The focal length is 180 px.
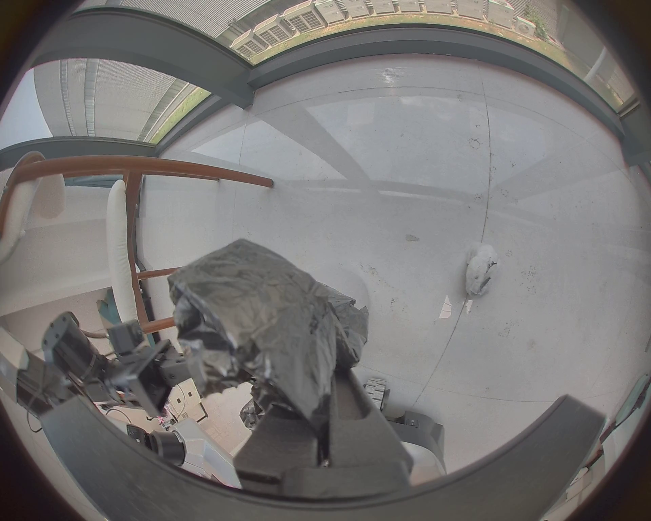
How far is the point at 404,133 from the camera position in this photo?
0.331 metres

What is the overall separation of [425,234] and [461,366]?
362mm

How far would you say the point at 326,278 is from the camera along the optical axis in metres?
0.487

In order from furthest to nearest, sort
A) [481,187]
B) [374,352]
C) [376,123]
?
[374,352] > [376,123] > [481,187]

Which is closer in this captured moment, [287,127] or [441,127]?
[441,127]

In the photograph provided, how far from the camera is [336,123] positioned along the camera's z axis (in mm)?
394

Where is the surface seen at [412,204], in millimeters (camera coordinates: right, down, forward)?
(192, -134, 359)

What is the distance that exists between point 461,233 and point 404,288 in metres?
0.179

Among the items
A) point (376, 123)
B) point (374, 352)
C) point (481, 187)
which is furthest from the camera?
point (374, 352)

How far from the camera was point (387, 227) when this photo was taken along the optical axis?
394mm

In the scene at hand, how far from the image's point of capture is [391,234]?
1.287 feet

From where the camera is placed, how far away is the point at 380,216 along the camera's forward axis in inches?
15.59

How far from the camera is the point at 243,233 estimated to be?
0.608 meters

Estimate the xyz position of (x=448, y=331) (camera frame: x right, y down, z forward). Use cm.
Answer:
(30.0, 16.3, 36.5)

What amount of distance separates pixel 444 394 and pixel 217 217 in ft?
3.422

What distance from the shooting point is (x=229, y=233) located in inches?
25.53

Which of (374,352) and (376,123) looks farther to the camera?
(374,352)

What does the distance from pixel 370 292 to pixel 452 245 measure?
0.743 feet

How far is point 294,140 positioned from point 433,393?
0.856m

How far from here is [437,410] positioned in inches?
15.64

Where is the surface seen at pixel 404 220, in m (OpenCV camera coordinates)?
(0.177, -0.098, 0.373)

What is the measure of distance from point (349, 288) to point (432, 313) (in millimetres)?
218
